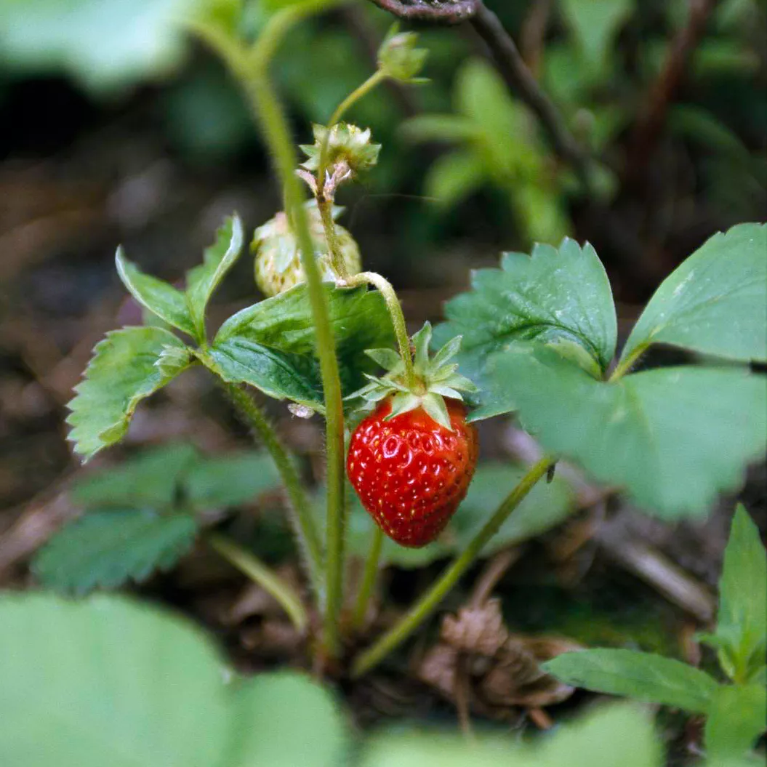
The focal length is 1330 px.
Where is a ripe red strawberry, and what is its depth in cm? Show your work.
Location: (414, 444)
Edge pixels: (404, 545), (427, 323)
Size in the image = sqrt((427 - 404)^2 + (545 - 323)^2) = 223 px
Actual size ≈ 3.1 cm
Distance = focal length * actual size / size in the image = 1330 * 3.1 / 223 = 18.5 cm
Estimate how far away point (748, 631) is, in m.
0.182
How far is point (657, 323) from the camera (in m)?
0.177
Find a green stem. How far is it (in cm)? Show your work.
Location: (448, 574)
Edge pixels: (359, 675), (551, 459)
Size in the image = sqrt((551 - 359)^2 + (675 - 459)^2) = 289 px
Actual size ≈ 4.5 cm
Distance = focal length * actual size / size in the image = 1330 * 4.5 / 289 = 20.7 cm
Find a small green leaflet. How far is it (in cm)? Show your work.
Location: (291, 343)
Edge pixels: (211, 360), (390, 324)
Size in the image = sqrt((390 - 211)^2 + (360 - 324)^2) = 183 px
Actual size ≈ 2.6 cm
Distance = focal length * actual size / size in the image = 1330 * 2.6 / 183 = 18.9 cm
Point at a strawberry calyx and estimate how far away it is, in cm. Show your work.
Location: (420, 382)
Edge pixels: (348, 398), (468, 379)
Size in the image = sqrt((468 - 348)^2 + (398 - 379)^2) = 121 px
Actual size ≈ 1.7 cm
Distance = focal length * actual size / size in the image = 1330 * 1.7 / 121 = 18.7 cm
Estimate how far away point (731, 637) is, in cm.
18.3
